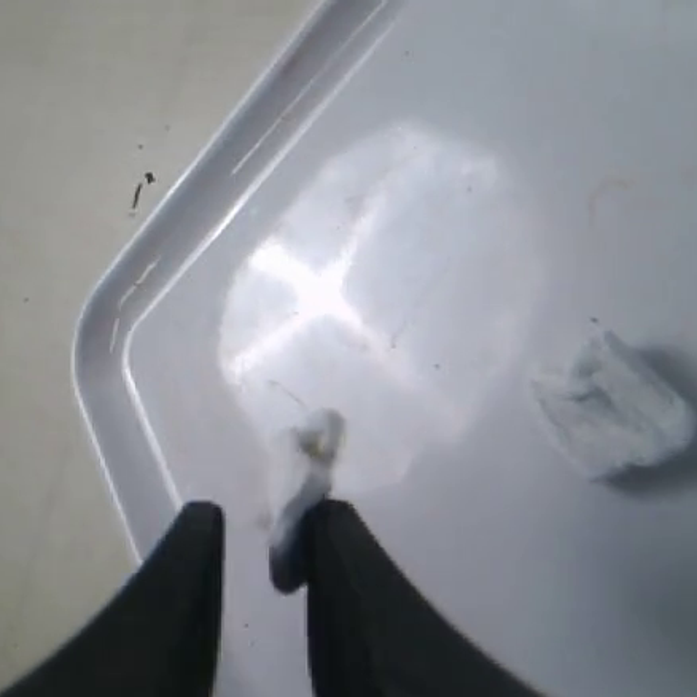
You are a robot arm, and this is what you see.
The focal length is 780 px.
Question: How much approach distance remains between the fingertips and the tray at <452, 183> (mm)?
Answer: about 79 mm

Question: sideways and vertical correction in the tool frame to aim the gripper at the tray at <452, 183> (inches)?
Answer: 1.7 in to the right / 1.8 in up

